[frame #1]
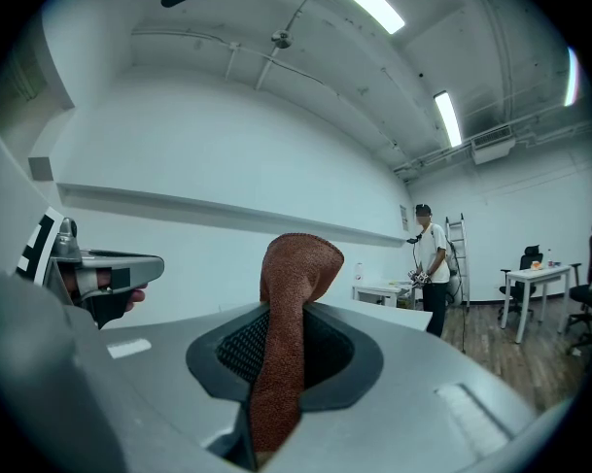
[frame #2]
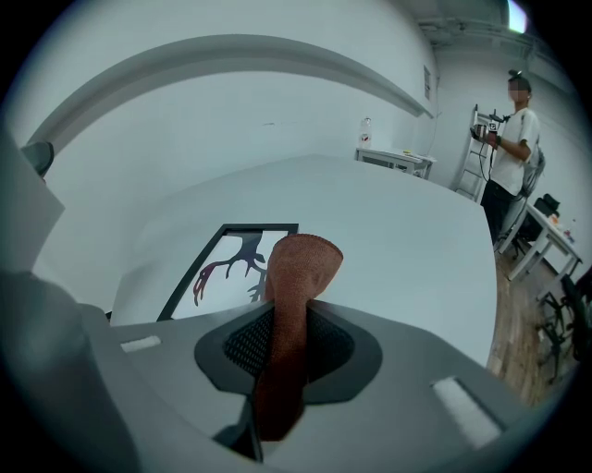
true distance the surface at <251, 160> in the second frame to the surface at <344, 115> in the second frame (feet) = 2.8
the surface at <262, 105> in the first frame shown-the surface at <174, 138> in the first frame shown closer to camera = surface at <174, 138> in the first frame shown
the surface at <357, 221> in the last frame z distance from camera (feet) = 0.8
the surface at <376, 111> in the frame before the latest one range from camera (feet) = 5.4
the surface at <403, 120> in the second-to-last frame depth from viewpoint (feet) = 5.5
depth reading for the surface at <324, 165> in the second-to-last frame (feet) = 5.2
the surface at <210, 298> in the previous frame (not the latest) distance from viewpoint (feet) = 3.1
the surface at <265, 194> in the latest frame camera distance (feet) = 1.2
